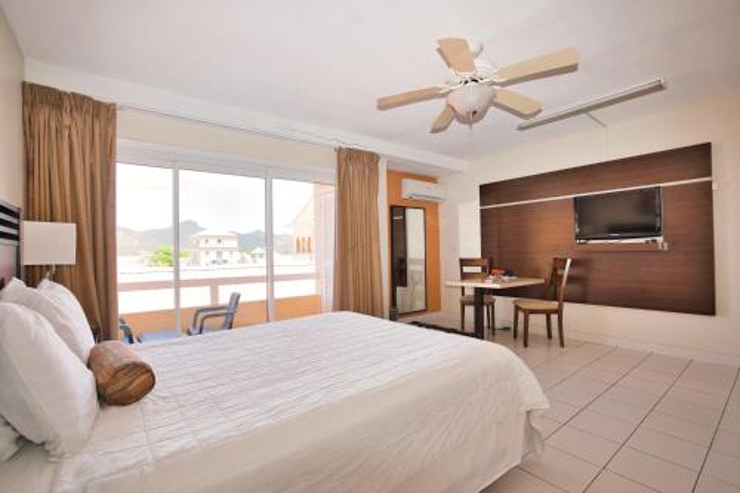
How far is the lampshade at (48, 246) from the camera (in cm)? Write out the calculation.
Edges: (21, 243), (76, 243)
Real span: about 35.8 cm
Span in pixels = 76 - 21 = 55 px
Focal length: about 340 px
Distance from the camera = focal length * real span / span in pixels = 340 * 35.8 / 55 = 221.3 cm
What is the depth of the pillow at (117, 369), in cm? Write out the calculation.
Edges: (91, 371), (154, 372)
Real span: about 23.8 cm
Span in pixels = sqrt((154 - 91)^2 + (372 - 371)^2) = 63 px
Distance from the camera = focal length * real span / span in pixels = 340 * 23.8 / 63 = 128.4 cm
